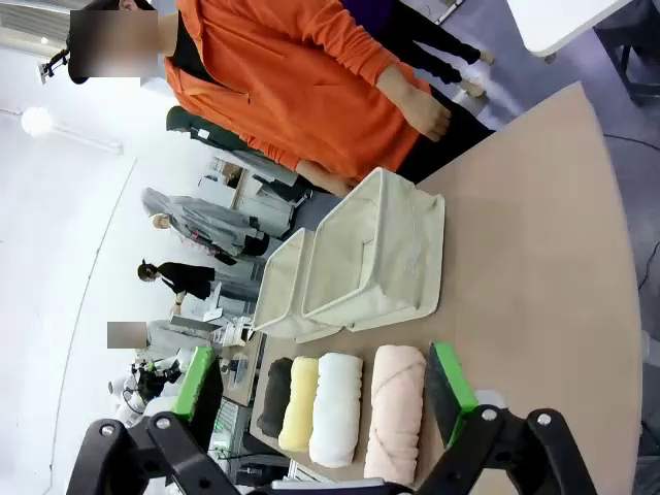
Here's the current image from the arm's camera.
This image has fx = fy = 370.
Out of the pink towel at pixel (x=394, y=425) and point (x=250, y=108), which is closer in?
The pink towel at pixel (x=394, y=425).
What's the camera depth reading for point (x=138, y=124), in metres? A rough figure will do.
About 5.0 m.
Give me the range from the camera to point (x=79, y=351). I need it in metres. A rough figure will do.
About 4.2 m.
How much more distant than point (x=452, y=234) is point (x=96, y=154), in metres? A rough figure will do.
About 4.6 m.
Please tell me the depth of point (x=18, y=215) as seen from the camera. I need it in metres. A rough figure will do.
About 4.2 m.
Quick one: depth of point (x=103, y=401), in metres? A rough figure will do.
About 4.1 m.
